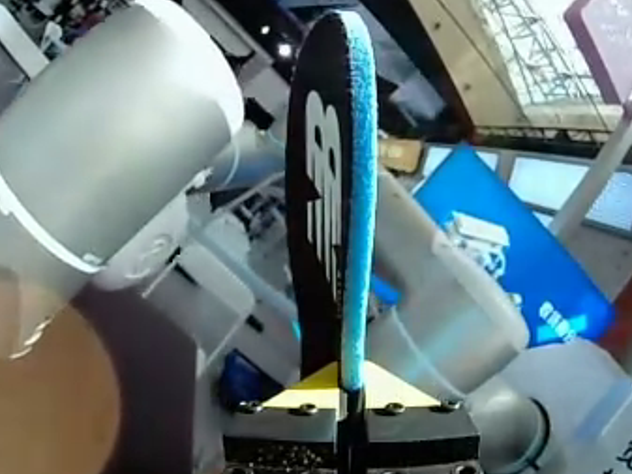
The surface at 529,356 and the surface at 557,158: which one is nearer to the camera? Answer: The surface at 529,356
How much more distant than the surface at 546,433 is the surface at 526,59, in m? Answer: 4.31 m
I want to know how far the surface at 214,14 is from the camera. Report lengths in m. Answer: 5.46 m
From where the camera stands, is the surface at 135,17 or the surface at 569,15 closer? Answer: The surface at 135,17
